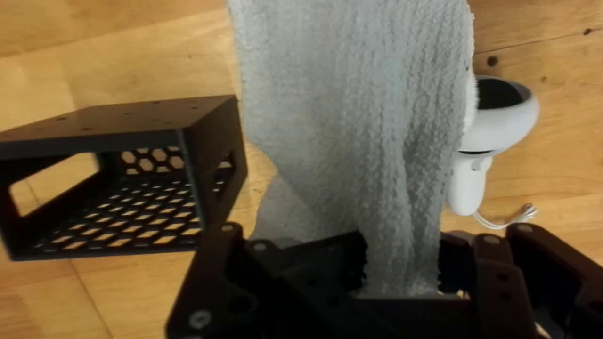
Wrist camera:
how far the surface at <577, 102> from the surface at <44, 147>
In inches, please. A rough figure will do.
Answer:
Around 16 in.
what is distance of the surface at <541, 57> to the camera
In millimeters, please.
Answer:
About 296 mm.
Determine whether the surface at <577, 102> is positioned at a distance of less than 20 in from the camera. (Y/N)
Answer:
Y
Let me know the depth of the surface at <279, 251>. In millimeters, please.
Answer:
116 mm, roughly.
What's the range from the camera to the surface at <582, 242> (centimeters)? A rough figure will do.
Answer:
It's 36 cm away.
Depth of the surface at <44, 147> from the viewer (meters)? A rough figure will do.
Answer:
0.19 m or so.
